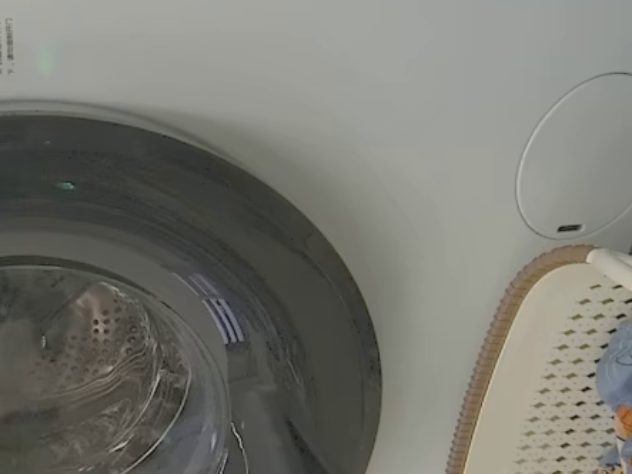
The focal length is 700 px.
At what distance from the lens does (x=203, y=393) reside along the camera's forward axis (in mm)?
461

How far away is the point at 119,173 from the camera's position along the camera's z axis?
1.099 ft

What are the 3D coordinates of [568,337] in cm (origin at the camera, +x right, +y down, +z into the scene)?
(14.7, 6.2, 49.3)

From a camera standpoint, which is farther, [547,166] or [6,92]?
[547,166]

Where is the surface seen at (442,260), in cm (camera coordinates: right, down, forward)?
(7.4, 1.5, 48.3)

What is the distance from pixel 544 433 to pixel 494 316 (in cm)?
10.3

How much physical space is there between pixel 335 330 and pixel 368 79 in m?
0.14

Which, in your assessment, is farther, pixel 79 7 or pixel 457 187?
pixel 457 187

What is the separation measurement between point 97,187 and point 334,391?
191mm

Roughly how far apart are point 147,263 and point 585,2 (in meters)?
0.28

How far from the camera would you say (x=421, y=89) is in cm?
43.1

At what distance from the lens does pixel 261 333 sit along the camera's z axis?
1.342 ft

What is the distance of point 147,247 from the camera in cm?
36.5

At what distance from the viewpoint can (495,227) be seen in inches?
19.25

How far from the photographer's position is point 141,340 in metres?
0.44

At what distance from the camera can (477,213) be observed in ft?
1.57

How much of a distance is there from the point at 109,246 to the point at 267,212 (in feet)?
0.27

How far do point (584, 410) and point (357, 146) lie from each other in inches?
9.65

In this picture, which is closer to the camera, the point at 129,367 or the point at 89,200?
the point at 89,200

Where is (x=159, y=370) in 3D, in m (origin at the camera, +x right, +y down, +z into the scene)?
(-0.099, 0.086, 0.451)

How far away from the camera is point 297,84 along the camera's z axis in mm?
399
